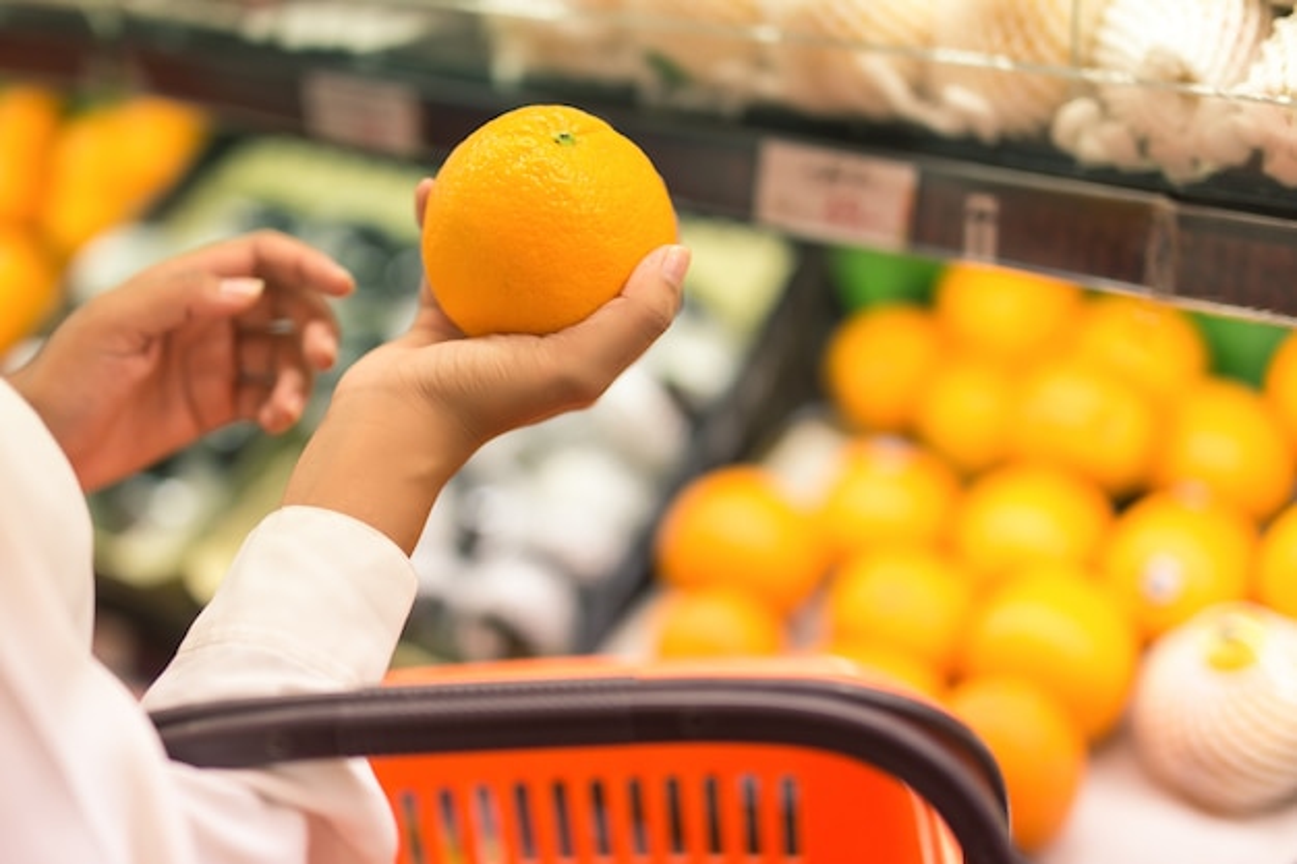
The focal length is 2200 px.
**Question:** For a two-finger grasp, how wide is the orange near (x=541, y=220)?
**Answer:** 7.6 cm

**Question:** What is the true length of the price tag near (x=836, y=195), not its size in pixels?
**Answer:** 6.9 cm

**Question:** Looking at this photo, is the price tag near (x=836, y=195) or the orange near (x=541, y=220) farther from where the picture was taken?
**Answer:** the price tag

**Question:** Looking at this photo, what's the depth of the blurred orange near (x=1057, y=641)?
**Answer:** 98.8 cm

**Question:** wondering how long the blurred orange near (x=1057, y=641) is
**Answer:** 7.7 cm

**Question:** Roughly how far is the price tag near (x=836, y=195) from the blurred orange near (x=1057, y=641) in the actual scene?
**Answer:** 22.4 cm

